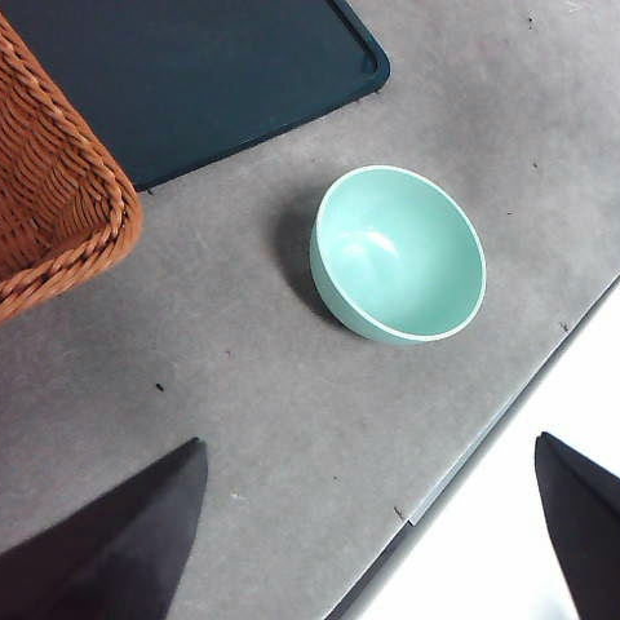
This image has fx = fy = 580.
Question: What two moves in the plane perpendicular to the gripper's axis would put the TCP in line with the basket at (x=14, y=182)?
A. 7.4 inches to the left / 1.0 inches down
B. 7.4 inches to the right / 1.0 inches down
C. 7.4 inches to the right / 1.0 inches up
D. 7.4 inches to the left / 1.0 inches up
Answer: D.

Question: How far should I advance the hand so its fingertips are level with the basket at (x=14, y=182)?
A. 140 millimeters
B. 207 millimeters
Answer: B.

